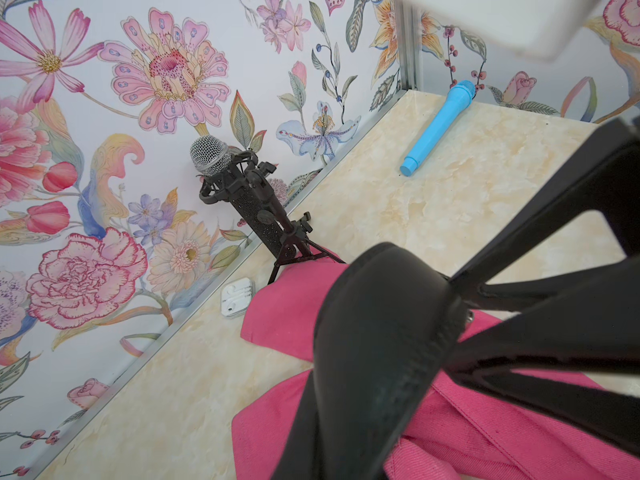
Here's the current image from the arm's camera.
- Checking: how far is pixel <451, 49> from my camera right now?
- It's about 58.0 cm away.
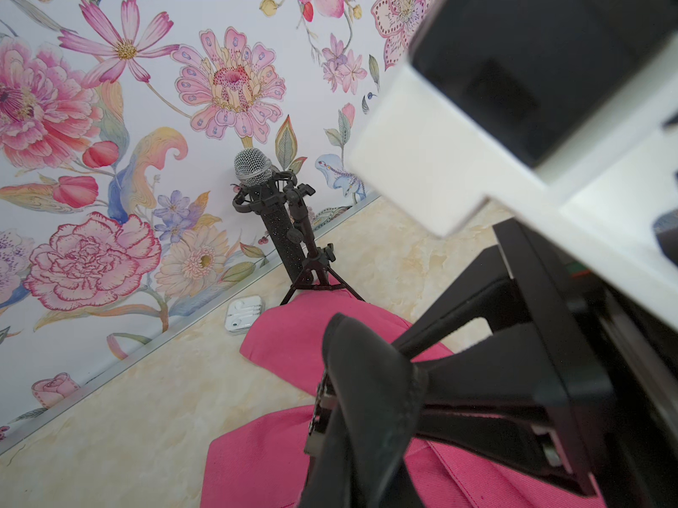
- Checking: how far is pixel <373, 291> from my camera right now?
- It's about 48.9 cm away.
